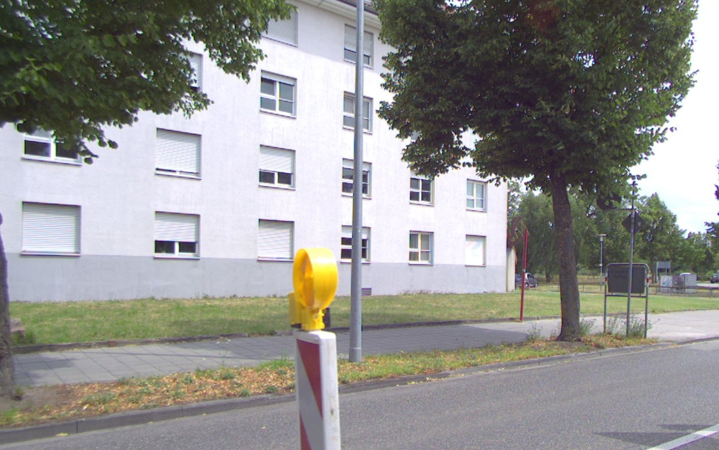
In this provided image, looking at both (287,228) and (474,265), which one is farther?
(474,265)

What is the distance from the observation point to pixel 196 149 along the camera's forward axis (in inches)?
779

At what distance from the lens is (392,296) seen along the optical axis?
2029 centimetres

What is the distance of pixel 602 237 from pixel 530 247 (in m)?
7.83

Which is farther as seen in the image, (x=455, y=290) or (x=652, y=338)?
(x=455, y=290)

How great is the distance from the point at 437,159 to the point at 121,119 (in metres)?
7.21

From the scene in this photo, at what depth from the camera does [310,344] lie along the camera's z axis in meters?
9.91

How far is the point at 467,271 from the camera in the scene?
1089 inches

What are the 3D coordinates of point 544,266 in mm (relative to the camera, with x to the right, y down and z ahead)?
(21497, 4554, 62955)

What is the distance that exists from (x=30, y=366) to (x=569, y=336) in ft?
31.0

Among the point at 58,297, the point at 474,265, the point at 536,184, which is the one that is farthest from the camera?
the point at 474,265

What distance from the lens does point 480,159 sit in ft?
39.5

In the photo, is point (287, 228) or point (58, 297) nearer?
point (58, 297)

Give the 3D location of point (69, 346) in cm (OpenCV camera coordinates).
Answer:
(-471, 191, 901)

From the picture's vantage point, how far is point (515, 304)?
58.8 ft

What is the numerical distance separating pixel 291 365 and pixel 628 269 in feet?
29.5

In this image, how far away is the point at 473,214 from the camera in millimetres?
27987

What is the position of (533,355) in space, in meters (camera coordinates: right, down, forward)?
(3.07, 2.20, 9.47)

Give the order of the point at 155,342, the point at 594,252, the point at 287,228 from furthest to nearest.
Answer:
the point at 594,252, the point at 287,228, the point at 155,342

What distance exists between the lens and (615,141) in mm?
11020

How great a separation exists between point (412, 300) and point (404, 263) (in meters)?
6.36

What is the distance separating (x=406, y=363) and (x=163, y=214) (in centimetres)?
1337

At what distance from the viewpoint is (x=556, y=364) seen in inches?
351
